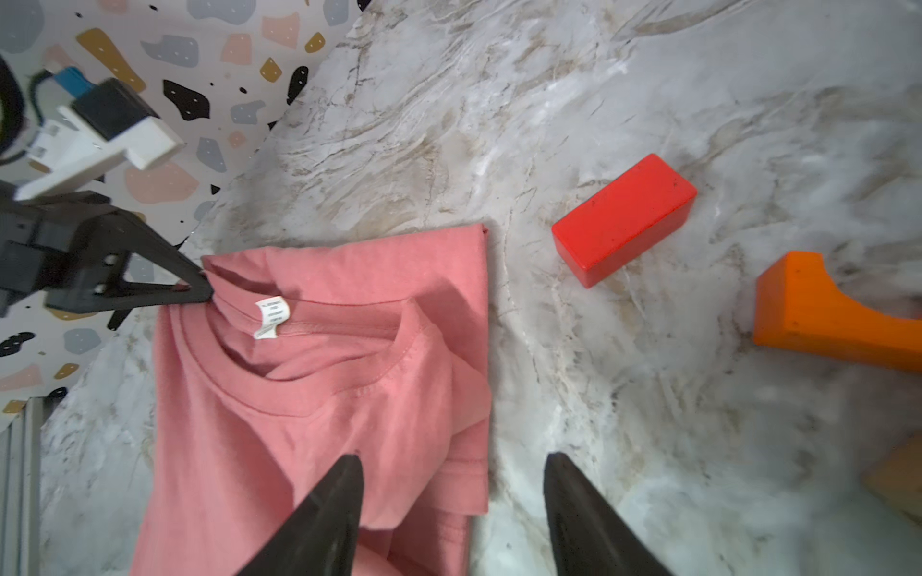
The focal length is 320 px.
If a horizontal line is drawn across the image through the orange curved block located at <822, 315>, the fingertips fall below it.
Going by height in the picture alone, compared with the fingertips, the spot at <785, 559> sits lower.
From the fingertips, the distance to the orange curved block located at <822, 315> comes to 0.137 m.
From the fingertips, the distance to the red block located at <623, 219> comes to 0.124 m.
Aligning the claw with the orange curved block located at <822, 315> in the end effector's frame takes 0.130 m right and 0.028 m up.
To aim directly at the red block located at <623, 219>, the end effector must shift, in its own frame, up.
